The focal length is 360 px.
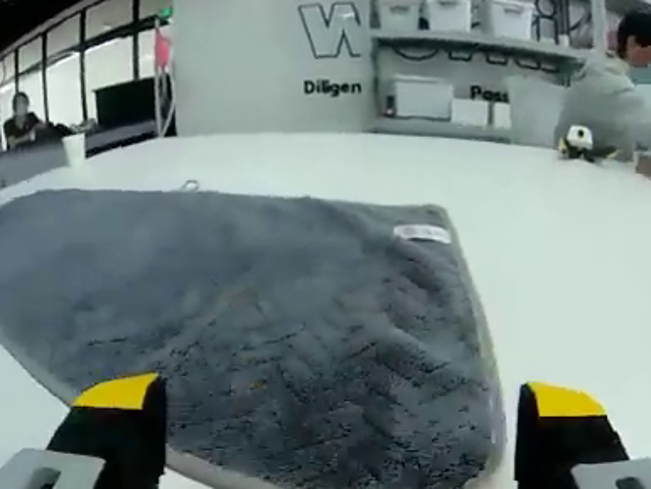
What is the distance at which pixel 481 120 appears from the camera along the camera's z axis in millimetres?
2044

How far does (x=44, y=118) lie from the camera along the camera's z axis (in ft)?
12.681

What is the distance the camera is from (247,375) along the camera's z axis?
16.5cm

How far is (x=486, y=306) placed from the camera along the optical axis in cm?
22.3

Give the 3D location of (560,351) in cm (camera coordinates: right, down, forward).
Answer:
(13.9, 6.6, 17.3)

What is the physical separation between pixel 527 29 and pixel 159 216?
2204mm

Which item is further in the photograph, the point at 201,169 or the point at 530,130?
the point at 530,130

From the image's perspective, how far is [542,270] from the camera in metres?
0.262

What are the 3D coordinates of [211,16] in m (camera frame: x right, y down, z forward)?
(-0.951, -1.870, 2.405)

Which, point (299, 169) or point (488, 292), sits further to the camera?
point (299, 169)

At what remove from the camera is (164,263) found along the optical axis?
27.0cm

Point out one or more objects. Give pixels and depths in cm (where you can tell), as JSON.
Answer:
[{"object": "table", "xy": [648, 309]}, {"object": "person", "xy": [648, 107]}, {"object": "small white label", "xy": [420, 235], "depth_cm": 31.6}]

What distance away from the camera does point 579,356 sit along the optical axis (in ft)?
0.544

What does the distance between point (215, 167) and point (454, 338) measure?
572 millimetres

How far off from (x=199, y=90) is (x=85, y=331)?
2.974m

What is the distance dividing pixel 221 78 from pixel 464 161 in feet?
8.401

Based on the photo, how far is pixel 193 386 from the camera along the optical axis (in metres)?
0.155

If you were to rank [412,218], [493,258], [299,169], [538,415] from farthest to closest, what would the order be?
[299,169] > [412,218] > [493,258] > [538,415]
